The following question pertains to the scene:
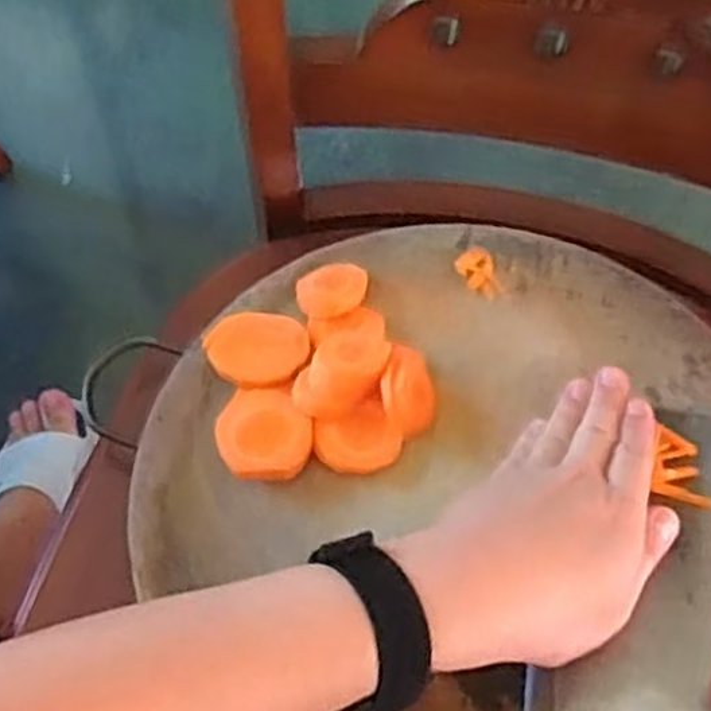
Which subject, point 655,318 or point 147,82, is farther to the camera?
point 147,82

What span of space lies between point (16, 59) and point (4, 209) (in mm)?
556

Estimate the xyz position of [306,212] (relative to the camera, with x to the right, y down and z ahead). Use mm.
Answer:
(-34, -99, 637)

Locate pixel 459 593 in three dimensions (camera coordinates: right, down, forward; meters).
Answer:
(0.040, 0.091, 0.356)

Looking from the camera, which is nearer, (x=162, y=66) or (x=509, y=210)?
(x=509, y=210)

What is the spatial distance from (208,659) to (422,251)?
0.322 m

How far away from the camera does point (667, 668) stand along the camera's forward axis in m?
0.411

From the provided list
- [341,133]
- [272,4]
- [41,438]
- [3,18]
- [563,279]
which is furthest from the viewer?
[3,18]

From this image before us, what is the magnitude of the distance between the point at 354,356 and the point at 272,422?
57 mm

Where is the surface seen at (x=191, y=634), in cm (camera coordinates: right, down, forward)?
(-5.6, 9.6, 31.8)

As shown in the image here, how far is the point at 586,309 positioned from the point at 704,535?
152 millimetres

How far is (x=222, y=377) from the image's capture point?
507 mm

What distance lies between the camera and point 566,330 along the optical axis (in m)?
0.540

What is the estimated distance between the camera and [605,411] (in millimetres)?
480

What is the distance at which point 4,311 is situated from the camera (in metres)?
1.147

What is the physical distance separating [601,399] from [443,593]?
0.176 metres

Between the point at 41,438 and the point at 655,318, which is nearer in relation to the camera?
the point at 655,318

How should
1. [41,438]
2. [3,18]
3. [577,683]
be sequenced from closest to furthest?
[577,683] → [41,438] → [3,18]

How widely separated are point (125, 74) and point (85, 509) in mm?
1344

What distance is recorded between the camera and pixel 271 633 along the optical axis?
31.9 centimetres

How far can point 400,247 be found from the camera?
1.877 ft

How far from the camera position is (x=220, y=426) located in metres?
0.488

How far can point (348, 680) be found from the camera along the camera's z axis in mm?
332
